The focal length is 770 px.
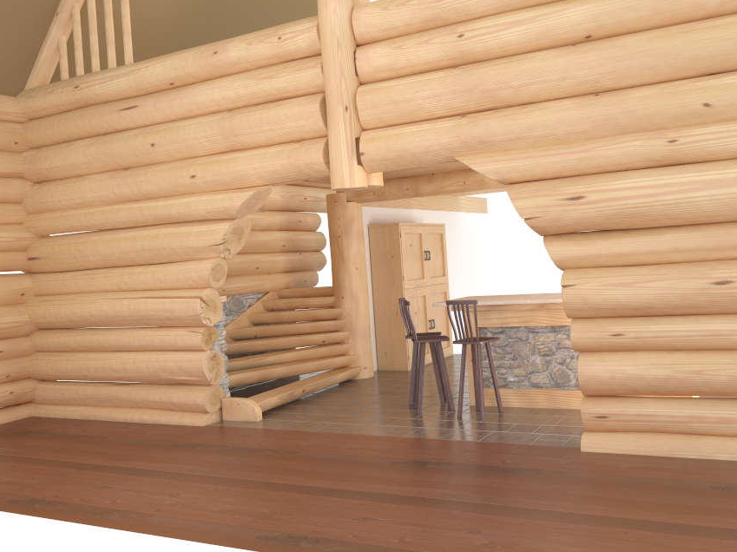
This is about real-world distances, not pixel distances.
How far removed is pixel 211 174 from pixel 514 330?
3.98 m

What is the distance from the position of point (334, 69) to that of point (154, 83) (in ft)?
8.89

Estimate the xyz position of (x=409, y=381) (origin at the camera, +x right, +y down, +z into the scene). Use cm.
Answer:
(60, 156, 1140)

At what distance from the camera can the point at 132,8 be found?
11.1 meters

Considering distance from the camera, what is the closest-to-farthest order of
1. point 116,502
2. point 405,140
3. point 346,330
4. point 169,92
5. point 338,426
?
point 116,502, point 405,140, point 338,426, point 169,92, point 346,330

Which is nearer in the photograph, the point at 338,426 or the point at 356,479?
the point at 356,479

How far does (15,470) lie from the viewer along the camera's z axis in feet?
25.0

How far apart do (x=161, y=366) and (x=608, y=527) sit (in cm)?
607

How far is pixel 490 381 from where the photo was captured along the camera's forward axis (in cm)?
918

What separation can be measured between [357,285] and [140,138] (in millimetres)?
4099

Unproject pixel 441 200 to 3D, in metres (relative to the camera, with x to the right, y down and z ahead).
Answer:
(1.46, -1.52, 15.36)

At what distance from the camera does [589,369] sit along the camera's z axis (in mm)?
6860

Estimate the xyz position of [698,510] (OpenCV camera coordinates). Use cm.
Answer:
(222, 158, 517)

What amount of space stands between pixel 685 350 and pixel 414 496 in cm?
267

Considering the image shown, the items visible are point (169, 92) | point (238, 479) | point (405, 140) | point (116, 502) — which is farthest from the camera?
point (169, 92)

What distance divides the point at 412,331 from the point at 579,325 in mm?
2554

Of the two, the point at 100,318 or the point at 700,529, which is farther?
the point at 100,318

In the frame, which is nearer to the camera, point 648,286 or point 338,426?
point 648,286

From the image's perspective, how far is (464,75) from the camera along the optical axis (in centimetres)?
734

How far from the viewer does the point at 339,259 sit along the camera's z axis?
472 inches

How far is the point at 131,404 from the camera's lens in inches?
386

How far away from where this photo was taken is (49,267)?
1063 cm

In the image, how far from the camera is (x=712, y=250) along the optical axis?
642 centimetres
